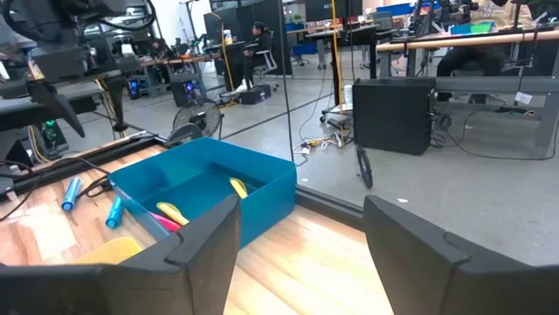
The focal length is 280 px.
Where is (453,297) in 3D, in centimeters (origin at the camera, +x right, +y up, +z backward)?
(3.8, -3.0, -6.1)

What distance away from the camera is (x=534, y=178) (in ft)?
6.03

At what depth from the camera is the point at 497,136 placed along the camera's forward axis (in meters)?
2.44

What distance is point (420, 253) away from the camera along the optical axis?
0.235ft

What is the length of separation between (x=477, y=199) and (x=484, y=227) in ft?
0.89

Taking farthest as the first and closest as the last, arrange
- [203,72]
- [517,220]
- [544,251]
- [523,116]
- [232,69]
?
[203,72]
[232,69]
[523,116]
[517,220]
[544,251]

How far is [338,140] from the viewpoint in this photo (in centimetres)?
276.6

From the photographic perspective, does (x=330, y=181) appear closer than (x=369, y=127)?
Yes

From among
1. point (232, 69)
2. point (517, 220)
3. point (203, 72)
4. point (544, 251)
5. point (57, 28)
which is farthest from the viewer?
point (203, 72)

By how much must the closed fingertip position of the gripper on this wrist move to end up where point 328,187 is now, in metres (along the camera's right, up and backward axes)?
(0.375, -0.187, -1.995)

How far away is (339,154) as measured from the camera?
257.5 cm

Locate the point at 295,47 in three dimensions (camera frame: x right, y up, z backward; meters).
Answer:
(0.457, 2.710, -6.846)

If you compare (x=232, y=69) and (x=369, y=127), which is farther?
(x=232, y=69)

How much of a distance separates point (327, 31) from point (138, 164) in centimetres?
262.2

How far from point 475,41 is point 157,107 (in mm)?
5105

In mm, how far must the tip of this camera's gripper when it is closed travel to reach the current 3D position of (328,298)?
200

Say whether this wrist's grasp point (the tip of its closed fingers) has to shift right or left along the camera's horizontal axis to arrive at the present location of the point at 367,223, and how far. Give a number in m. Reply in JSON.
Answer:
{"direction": "right", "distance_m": 0.022}

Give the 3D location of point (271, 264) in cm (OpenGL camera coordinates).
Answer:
(-0.6, -11.8, -31.9)

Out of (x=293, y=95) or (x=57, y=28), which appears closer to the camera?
(x=57, y=28)

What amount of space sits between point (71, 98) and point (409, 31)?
8.606 feet

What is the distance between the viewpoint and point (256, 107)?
4623 mm

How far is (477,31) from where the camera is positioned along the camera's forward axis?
2061 millimetres

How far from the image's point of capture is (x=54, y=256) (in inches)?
15.19

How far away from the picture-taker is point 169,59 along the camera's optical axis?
16.788 ft

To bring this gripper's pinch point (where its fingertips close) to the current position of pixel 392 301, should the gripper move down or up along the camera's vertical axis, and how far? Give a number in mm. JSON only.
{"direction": "down", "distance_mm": 24}

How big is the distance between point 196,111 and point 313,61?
455.8 cm

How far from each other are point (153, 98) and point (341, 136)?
480.9cm
